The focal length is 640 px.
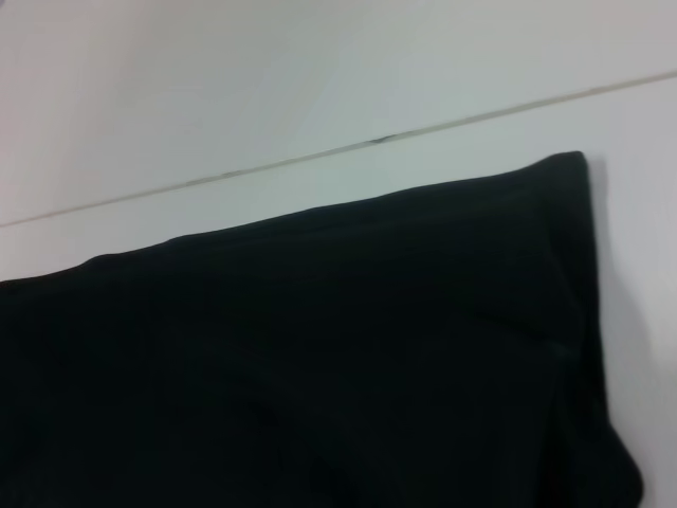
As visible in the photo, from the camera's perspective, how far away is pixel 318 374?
298mm

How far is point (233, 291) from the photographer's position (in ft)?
1.169

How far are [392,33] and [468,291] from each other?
22.5 cm

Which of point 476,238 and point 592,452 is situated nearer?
point 592,452

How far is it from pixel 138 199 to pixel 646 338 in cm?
35.1

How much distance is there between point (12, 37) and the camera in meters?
0.833

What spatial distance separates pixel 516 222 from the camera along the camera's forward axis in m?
0.294

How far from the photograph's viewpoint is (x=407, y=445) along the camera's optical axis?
259mm

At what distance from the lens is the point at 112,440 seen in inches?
13.24

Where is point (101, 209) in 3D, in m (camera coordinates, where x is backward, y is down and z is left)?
(-0.480, -0.035, 0.181)

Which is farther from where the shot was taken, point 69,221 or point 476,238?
point 69,221

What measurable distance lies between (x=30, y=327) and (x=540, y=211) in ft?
1.073

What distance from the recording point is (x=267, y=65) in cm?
48.9

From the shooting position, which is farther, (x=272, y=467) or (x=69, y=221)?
(x=69, y=221)

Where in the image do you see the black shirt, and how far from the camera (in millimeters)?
(318,361), 303 millimeters

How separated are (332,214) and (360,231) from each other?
0.026 m

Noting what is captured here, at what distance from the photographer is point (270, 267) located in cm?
35.5

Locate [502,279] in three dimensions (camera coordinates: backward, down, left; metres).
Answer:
(-0.279, 0.010, -0.069)
